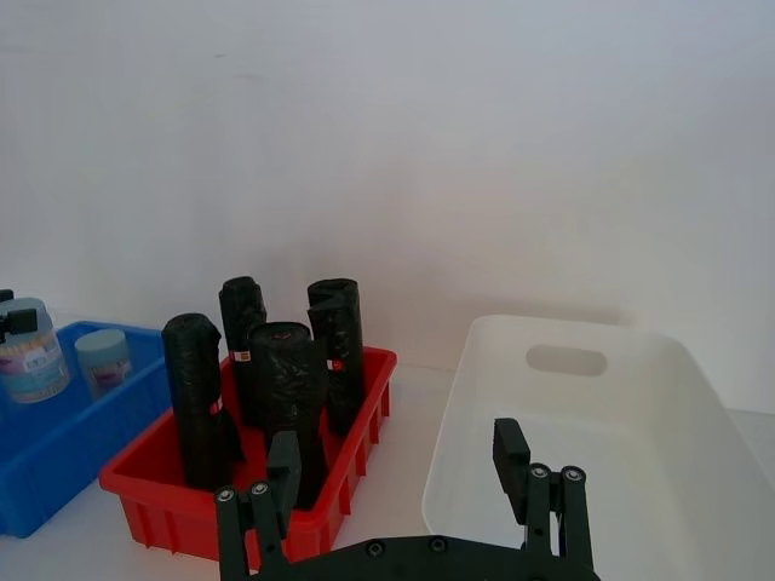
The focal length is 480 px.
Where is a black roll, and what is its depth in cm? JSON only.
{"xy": [334, 301], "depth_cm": 42.6}
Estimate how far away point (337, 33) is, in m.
0.501
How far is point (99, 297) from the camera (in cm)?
74.0
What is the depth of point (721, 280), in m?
0.481
